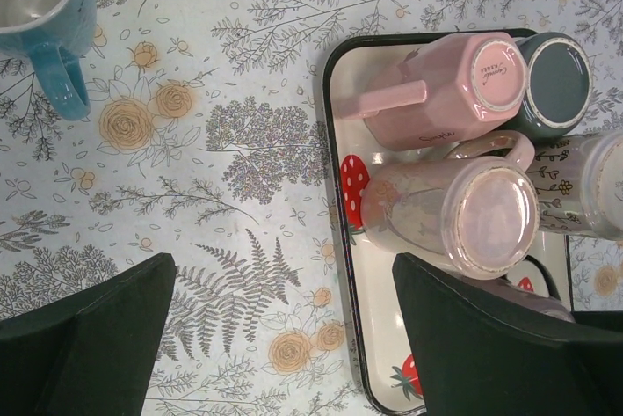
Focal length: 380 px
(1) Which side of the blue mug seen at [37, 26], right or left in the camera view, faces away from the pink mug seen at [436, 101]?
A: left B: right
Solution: A
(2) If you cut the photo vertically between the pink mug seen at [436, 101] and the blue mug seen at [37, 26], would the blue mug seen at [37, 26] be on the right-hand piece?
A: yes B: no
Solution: B
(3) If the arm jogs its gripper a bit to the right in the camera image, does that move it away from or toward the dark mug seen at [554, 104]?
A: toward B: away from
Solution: A
